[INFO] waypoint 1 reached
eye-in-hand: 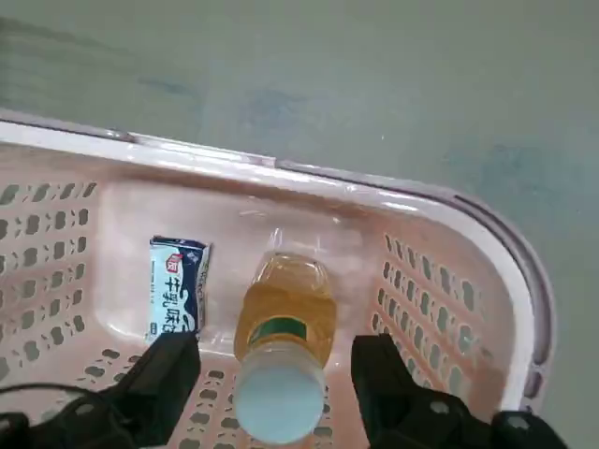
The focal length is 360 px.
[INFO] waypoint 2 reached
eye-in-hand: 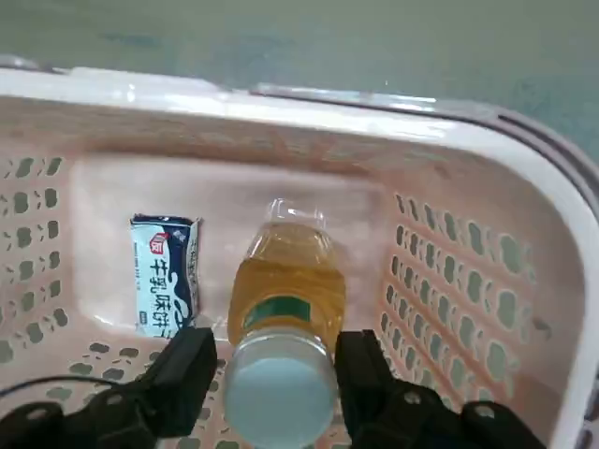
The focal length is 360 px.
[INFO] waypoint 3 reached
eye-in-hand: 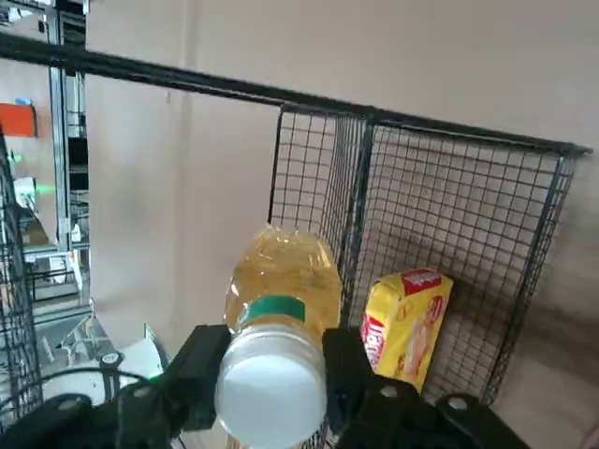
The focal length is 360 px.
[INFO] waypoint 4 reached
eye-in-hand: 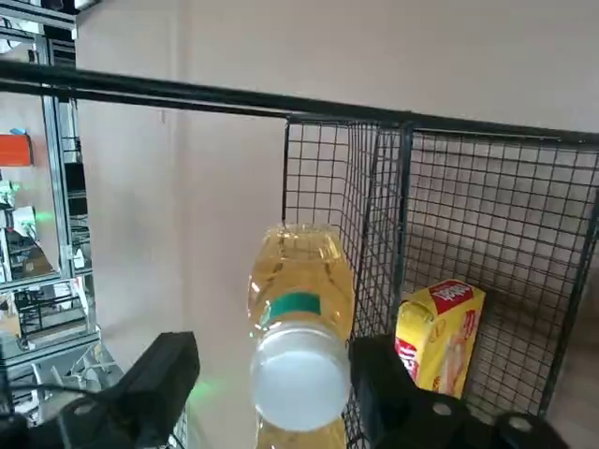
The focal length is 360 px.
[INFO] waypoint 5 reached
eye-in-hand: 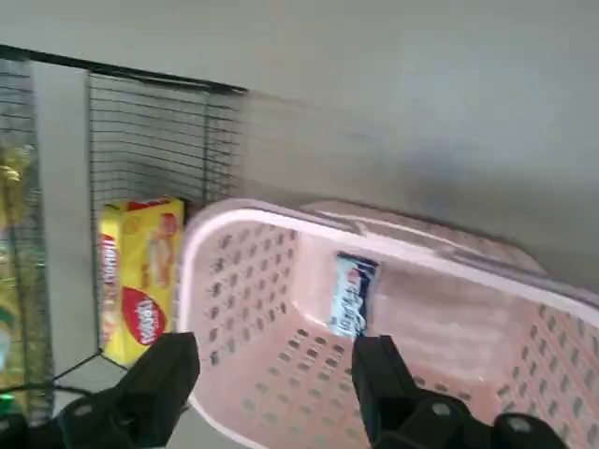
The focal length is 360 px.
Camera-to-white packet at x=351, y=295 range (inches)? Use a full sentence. In camera coordinates, the white packet at x=351, y=295 has a depth of 14.8 inches.
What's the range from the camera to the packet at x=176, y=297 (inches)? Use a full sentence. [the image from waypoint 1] Along the camera's viewing axis, the packet at x=176, y=297 is 11.4 inches out.
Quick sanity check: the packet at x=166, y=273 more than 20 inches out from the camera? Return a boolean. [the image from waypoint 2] False
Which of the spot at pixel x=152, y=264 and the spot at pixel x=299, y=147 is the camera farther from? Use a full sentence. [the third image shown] Of the spot at pixel x=152, y=264 and the spot at pixel x=299, y=147, the more remote from the camera is the spot at pixel x=152, y=264.
